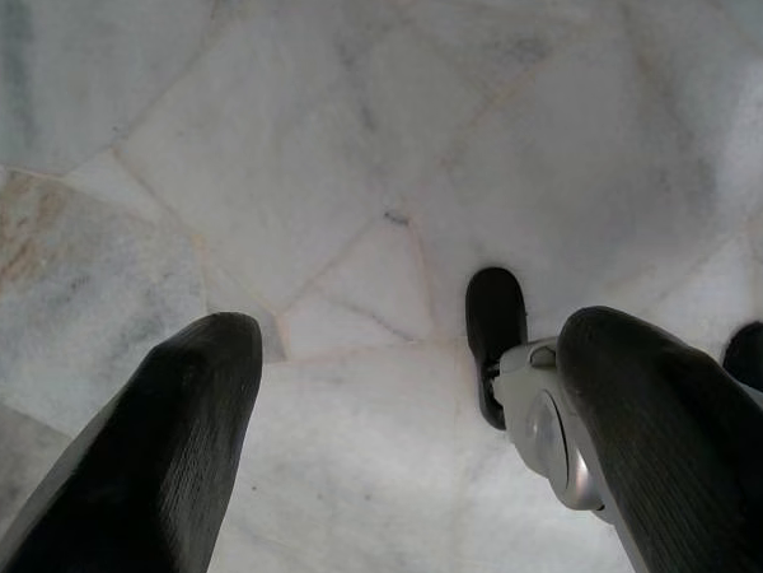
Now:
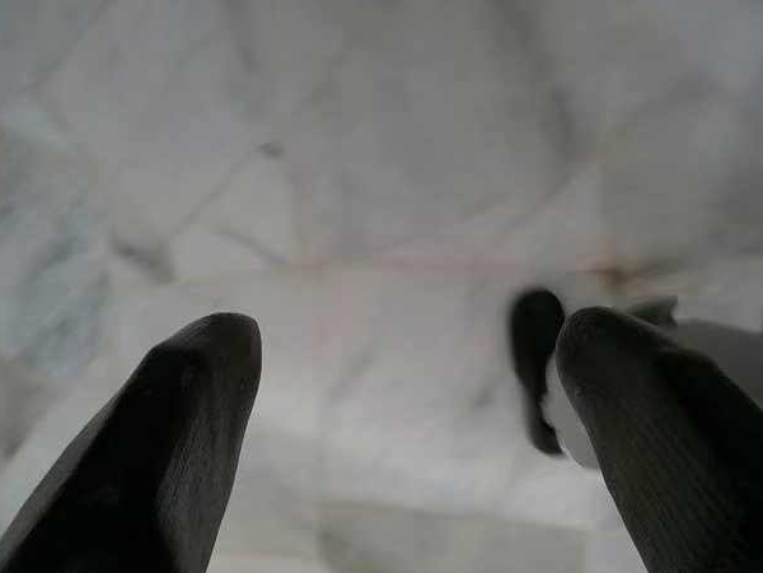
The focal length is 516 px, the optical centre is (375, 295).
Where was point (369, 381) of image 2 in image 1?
[511, 461]
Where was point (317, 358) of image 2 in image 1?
[454, 439]
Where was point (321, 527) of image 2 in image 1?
out of view
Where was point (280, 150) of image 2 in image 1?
[402, 220]
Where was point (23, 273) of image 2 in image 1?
[104, 350]
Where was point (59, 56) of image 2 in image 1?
[139, 112]
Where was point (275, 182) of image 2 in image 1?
[399, 254]
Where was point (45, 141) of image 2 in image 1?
[126, 206]
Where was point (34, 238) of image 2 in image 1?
[117, 312]
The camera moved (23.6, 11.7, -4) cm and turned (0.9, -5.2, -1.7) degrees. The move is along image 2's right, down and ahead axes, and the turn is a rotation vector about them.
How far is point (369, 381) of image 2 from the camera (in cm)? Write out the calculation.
Match in image 1: (511, 461)
Lens distortion: small
Without the rotation = (511, 461) rotated by (-0.9, 5.2, 1.7) degrees = (558, 480)
Disparity in x = 558 - 369 = 189 px
Pixels from centre = 558 - 375 = 183 px
Depth = (focal length × move right - pixels from centre × move ahead) / disparity = (516 × 23.6 - 183 × (-4)) / 189 = (12177.6 - (-732)) / 189 = 12909.6 / 189 = 68.3 cm
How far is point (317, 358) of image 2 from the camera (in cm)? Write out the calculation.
Match in image 1: (454, 439)
Lens distortion: small
Without the rotation = (454, 439) rotated by (-0.9, 5.2, 1.7) degrees = (499, 454)
Disparity in x = 499 - 317 = 182 px
Pixels from centre = 499 - 375 = 124 px
Depth = (focal length × move right - pixels from centre × move ahead) / disparity = (516 × 23.6 - 124 × (-4)) / 182 = (12177.6 - (-496)) / 182 = 12673.6 / 182 = 69.6 cm
